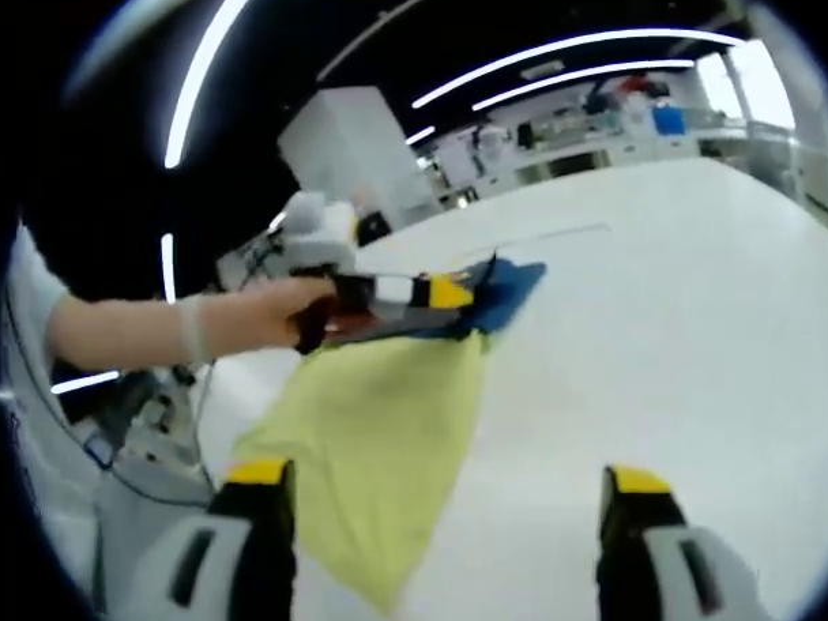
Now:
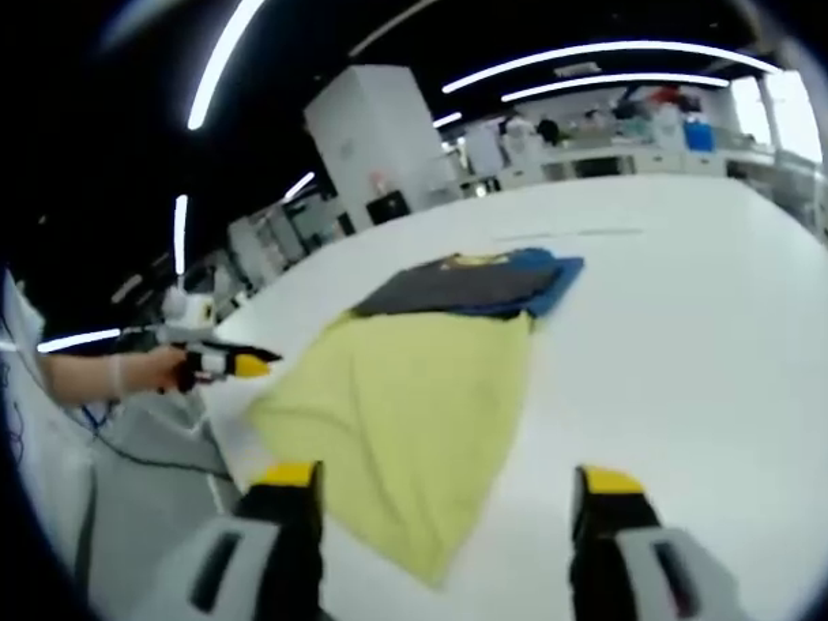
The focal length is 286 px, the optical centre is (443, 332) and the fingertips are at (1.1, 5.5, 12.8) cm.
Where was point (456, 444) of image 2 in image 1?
[408, 472]
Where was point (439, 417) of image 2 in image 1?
[393, 445]
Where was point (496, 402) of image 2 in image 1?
[448, 425]
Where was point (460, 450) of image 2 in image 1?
[412, 477]
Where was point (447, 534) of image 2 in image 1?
[400, 559]
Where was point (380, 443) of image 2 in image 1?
[341, 473]
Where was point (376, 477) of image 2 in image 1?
[337, 505]
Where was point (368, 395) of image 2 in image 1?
[333, 427]
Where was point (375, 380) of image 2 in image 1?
[340, 412]
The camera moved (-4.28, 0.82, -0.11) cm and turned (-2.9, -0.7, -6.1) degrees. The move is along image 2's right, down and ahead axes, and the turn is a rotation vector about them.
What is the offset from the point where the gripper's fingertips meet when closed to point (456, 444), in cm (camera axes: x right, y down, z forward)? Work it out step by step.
Same point in image 1: (408, 472)
Lens distortion: too large to triangulate
Depth ≈ 19.2 cm
Right of the camera ≈ 1.0 cm
Down from the camera ≈ 8.0 cm
From the fingertips = (right, down, depth) − fingertips = (1.0, 8.0, 19.2) − (1.1, 5.5, 12.8) = (-0.1, 2.5, 6.4) cm
Is that point where the fingertips would close? no
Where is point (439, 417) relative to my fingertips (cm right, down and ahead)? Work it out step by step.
Same point in image 1: (393, 445)
Lens distortion: too large to triangulate
Depth ≈ 21.9 cm
Right of the camera ≈ -0.3 cm
Down from the camera ≈ 6.7 cm
From the fingertips = (right, down, depth) − fingertips = (-0.3, 6.7, 21.9) − (1.1, 5.5, 12.8) = (-1.4, 1.2, 9.1) cm
Is that point where the fingertips would close? no
